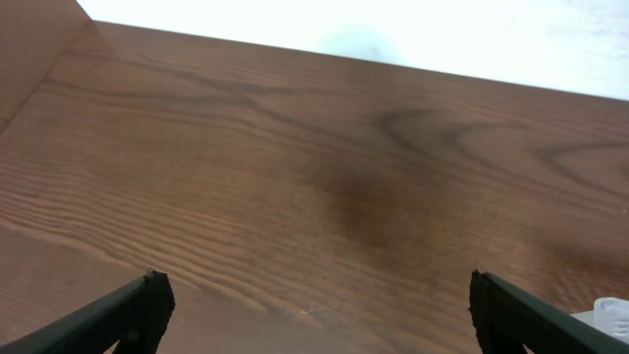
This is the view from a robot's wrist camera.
How far away does the surface at 518,283 sit from the point where this was shot, in inches? Digits only.
Answer:
12.5
Is the surface at 492,261 or the surface at 236,123 the nearer one?
Answer:
surface at 492,261
Find the depth of the surface at 336,151. (in inches) Digits only.
Answer:
15.7
The surface at 571,84 is how far from the camera, in inches? Digits only.
Answer:
15.4
From the camera's viewpoint, is the surface at 91,74 closer in than the surface at 82,206? Answer yes or no.
Answer:
no
what is distance between the surface at 336,151 and the surface at 571,84
(in inches) Digits only.
Answer:
11.9
